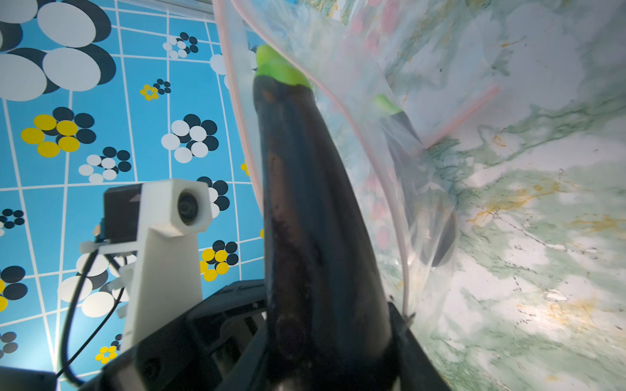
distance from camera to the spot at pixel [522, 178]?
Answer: I'd estimate 181 mm.
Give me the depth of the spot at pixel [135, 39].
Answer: 462 mm from the camera.
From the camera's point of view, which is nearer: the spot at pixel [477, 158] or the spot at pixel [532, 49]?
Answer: The spot at pixel [532, 49] is nearer.
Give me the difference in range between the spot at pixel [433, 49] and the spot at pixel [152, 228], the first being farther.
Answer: Depth difference is 121 mm.
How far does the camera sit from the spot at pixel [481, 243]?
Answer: It's roughly 212 mm from the lens.
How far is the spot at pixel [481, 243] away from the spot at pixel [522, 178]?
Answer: Roughly 66 mm in a straight line.
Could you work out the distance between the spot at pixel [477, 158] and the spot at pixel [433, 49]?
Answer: About 122 mm, straight-line.
